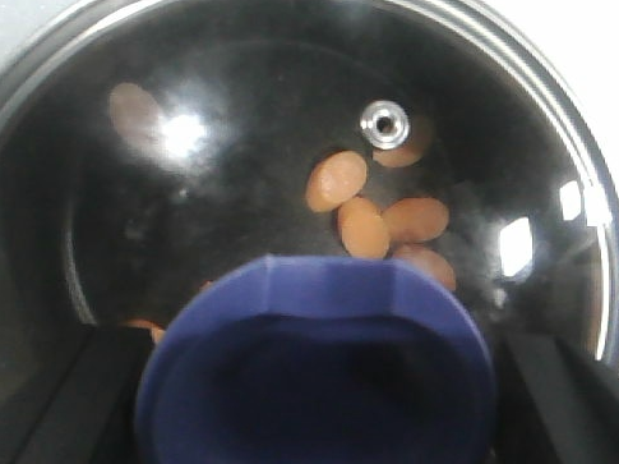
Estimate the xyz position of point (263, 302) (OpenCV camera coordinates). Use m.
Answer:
(-0.006, 0.010, 0.085)

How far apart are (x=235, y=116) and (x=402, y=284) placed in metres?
0.15

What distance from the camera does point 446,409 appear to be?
3.63 inches

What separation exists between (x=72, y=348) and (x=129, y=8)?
7.6 cm

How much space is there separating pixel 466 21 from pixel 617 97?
13.5cm

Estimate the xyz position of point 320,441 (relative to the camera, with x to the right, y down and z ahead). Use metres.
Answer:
(0.002, 0.031, 0.093)

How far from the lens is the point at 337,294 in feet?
0.28

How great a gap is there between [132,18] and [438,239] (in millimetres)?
141

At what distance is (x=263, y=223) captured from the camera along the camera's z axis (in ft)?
0.76

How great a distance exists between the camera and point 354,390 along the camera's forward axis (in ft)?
0.30

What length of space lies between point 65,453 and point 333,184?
16.3cm

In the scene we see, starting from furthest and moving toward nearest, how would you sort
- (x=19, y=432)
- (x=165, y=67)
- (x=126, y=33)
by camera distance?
(x=165, y=67), (x=126, y=33), (x=19, y=432)

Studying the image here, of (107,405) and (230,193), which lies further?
(230,193)

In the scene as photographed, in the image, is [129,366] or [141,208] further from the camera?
[141,208]

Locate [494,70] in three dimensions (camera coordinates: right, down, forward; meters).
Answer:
(0.043, -0.037, 0.144)

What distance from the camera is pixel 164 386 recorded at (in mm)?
86

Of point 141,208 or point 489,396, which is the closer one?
point 489,396

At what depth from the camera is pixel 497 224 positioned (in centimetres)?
22.6

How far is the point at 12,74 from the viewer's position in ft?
0.45

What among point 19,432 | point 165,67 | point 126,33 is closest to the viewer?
point 19,432

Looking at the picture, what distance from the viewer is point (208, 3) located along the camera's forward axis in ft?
0.46

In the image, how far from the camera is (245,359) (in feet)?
0.29
